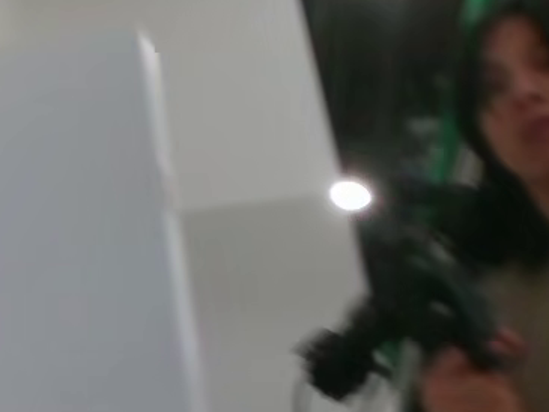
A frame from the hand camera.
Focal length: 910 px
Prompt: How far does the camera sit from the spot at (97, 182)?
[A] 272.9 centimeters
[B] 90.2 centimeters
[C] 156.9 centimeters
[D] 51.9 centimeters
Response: B

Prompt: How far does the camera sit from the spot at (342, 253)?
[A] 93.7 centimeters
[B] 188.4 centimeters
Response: B

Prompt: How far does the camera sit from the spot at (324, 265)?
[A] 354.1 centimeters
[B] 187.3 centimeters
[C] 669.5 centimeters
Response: B

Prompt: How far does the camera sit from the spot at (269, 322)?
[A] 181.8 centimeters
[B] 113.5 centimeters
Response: A

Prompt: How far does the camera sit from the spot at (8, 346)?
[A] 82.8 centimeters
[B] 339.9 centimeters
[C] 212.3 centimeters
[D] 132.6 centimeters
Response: A

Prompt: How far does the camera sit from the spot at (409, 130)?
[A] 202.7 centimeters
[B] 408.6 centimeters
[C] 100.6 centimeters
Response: B

